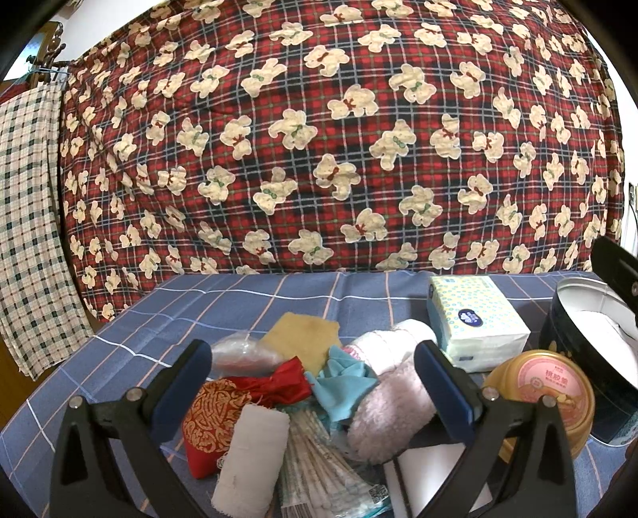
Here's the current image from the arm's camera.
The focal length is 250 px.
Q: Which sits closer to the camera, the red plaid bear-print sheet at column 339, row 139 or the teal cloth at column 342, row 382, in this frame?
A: the teal cloth
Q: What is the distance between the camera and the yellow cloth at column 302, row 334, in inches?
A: around 8.7 inches
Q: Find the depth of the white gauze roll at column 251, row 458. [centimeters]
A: around 10.9 centimeters
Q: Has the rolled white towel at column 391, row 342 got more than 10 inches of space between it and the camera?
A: no
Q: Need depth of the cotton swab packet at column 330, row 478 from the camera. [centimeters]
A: around 10.6 centimeters
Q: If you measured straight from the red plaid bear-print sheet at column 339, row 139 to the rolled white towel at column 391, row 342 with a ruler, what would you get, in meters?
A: around 0.299 meters
